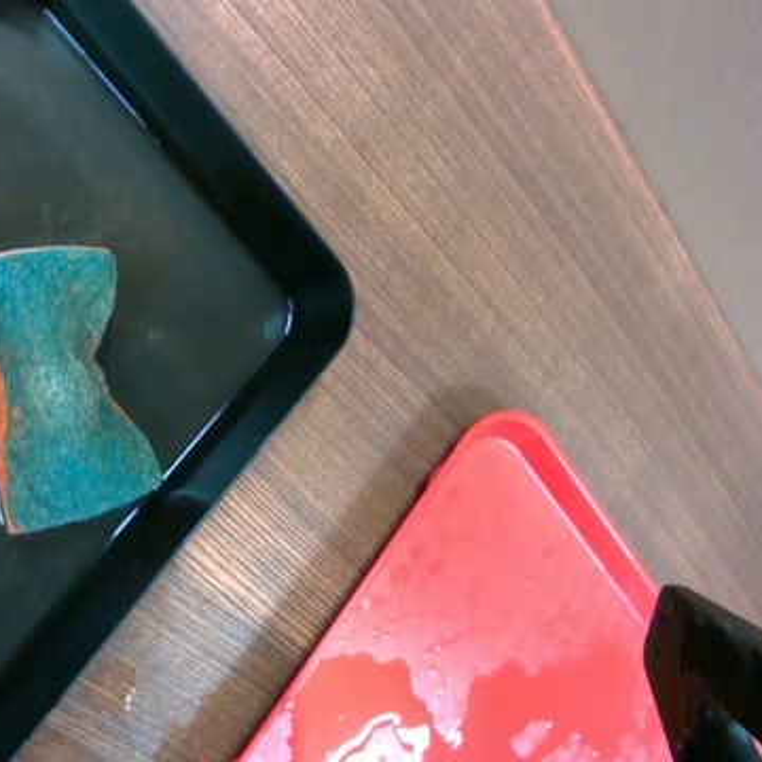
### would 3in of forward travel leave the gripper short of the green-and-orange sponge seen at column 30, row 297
Yep

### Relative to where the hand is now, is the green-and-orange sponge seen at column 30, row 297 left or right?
Left

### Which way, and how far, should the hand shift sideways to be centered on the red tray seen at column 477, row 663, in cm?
Right: 9.2cm

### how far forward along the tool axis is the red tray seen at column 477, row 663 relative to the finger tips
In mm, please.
193mm

